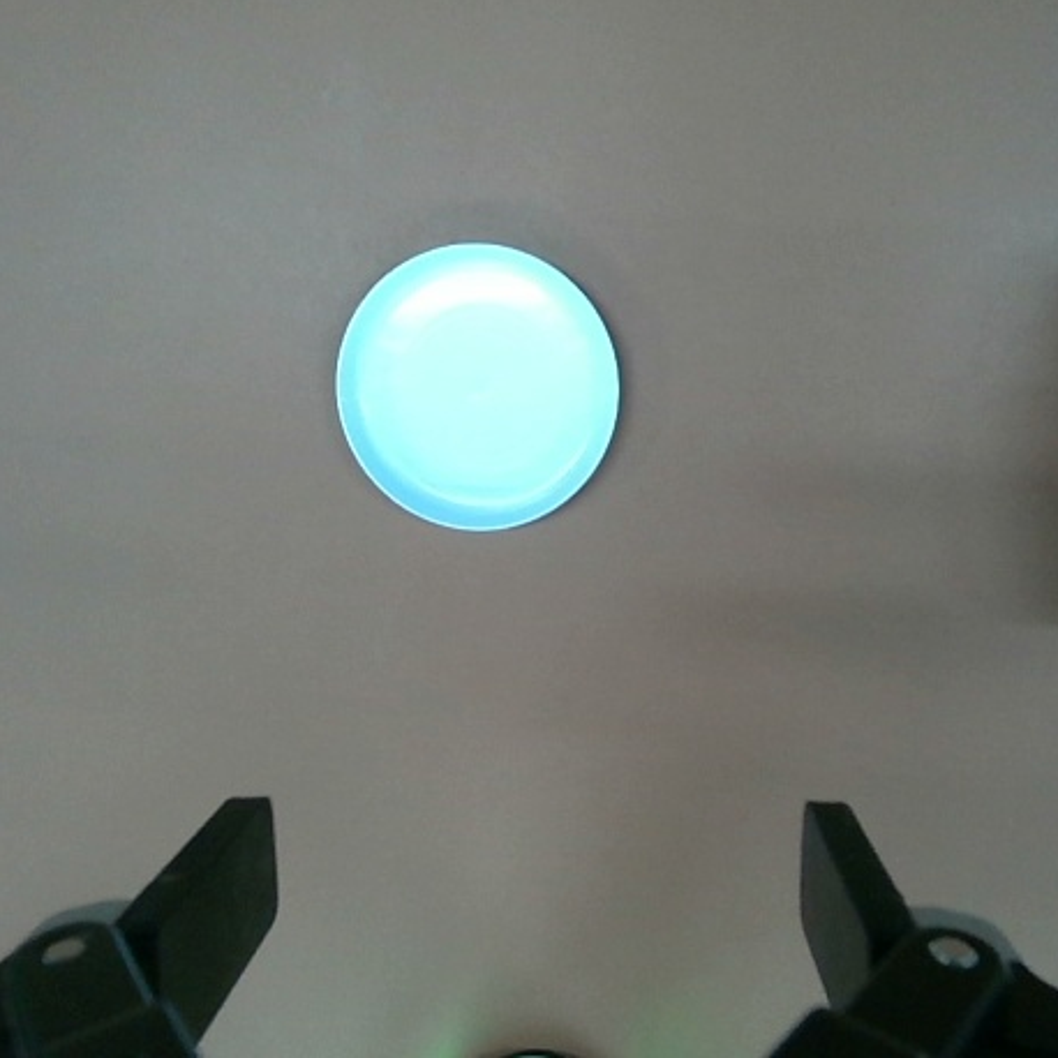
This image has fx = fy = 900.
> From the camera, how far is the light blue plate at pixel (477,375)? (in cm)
59.2 centimetres.
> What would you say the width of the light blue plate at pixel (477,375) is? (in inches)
I'd put it at 7.2 inches.
